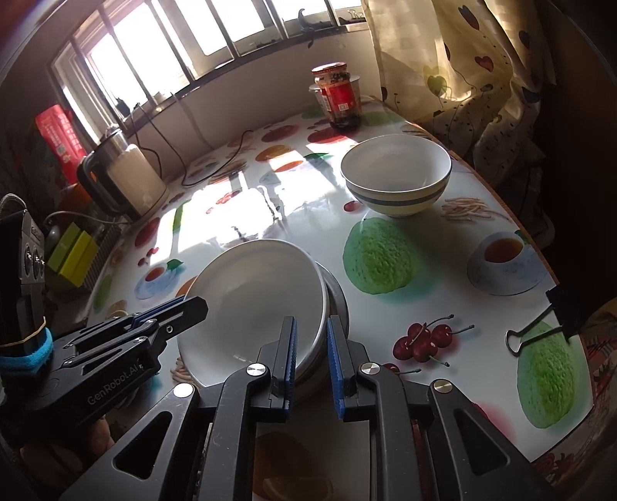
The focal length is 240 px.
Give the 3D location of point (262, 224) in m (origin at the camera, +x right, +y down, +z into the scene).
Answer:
(-0.061, -0.049, 0.305)

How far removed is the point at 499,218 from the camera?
190 millimetres

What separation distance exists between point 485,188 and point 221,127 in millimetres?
663

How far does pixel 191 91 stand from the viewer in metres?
0.475

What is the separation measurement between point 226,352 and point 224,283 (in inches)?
2.10

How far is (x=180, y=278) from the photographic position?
0.984ft

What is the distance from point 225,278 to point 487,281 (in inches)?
8.68

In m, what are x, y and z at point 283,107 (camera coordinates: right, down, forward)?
(-0.070, -0.433, 0.562)

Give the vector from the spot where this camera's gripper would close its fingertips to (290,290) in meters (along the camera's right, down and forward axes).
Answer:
(-0.014, -0.017, 0.031)

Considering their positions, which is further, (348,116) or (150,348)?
(348,116)

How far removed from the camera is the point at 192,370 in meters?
0.135

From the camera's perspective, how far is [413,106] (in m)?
0.435

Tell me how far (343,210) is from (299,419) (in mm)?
223

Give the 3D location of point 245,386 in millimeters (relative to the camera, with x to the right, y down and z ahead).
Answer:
(-21, 41, 68)

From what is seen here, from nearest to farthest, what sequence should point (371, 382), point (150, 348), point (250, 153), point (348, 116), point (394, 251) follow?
point (371, 382), point (150, 348), point (394, 251), point (348, 116), point (250, 153)

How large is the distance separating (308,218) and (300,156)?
0.174 metres

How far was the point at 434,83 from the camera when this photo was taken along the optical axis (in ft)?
1.130

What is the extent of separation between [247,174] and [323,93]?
213 millimetres

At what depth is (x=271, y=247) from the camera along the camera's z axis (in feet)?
0.550

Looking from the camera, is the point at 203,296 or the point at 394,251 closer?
the point at 203,296

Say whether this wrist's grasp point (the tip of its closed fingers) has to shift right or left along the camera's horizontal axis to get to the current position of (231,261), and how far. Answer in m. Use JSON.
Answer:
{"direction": "left", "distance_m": 0.060}

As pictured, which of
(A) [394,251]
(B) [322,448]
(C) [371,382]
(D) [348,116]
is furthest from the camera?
(D) [348,116]

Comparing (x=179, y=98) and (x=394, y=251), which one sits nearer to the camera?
(x=394, y=251)

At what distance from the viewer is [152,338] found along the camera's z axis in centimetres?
10.6

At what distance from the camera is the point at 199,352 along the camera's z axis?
5.84 inches

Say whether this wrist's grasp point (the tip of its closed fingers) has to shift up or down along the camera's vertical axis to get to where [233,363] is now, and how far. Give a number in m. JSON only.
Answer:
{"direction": "down", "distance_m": 0.034}

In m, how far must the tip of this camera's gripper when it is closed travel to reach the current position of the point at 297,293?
0.031
